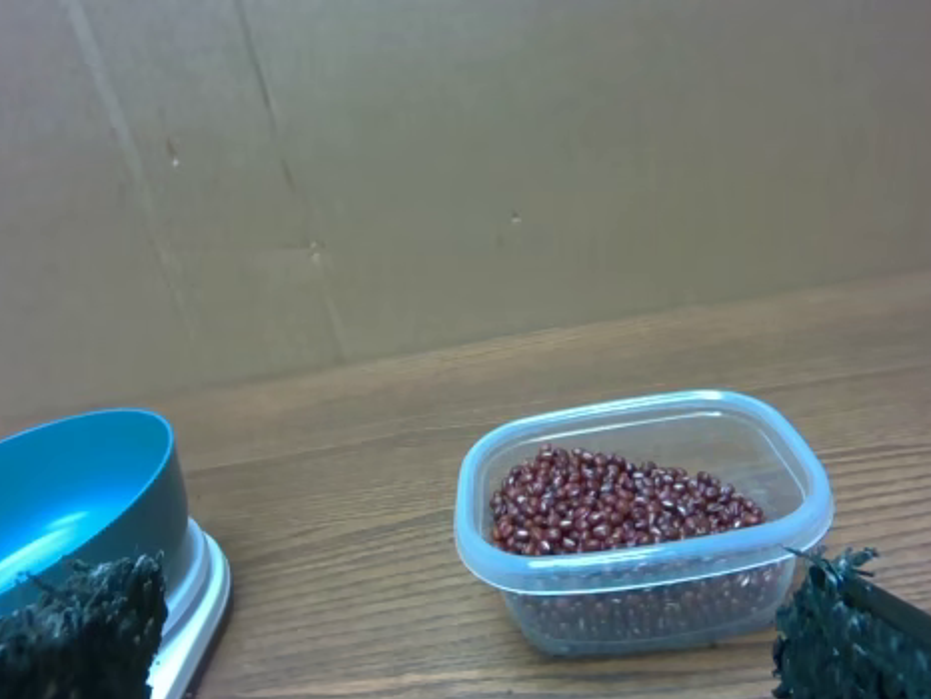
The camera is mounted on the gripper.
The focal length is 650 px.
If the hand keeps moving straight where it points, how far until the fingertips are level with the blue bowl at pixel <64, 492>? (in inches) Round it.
10in from the fingertips.
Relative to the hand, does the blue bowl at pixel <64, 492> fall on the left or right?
My answer: left.
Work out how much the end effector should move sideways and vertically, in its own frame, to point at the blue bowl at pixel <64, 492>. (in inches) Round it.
You'd move 10in to the left and 7in down.
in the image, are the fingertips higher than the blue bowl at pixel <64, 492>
No.
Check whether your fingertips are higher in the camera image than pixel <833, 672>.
Yes.
